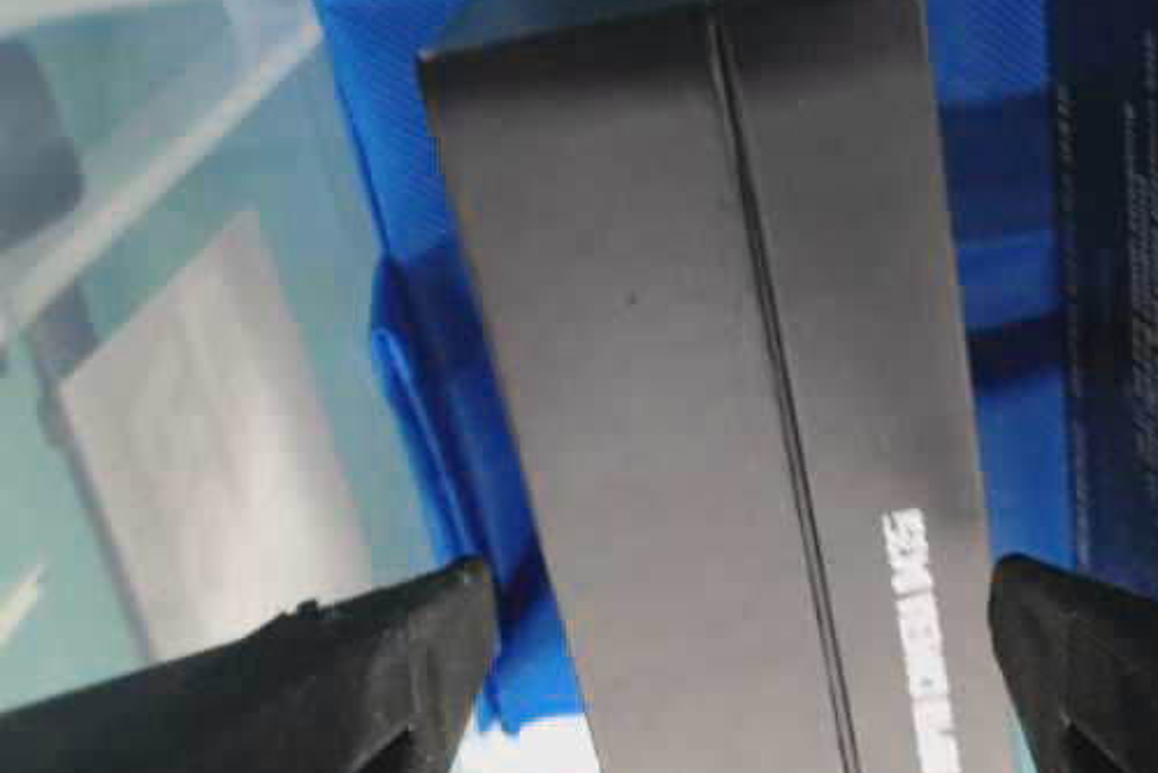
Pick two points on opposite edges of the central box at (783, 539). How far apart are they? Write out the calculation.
True size ≈ 5.0 cm
Edge pixels: (554, 582), (979, 504)
Size in the image = √((979 − 554)² + (582 − 504)²) = 432 px
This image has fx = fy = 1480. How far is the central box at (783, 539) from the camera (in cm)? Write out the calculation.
Distance from the camera = focal length × true size ÷ size in the image = 1480 × 5.0 ÷ 432 = 17.1 cm
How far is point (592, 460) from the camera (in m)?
0.164
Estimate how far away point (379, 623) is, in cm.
13.7
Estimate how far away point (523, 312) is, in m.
0.156
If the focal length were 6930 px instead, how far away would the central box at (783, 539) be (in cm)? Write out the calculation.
Distance from the camera = focal length × true size ÷ size in the image = 6930 × 5.0 ÷ 432 = 80.2 cm
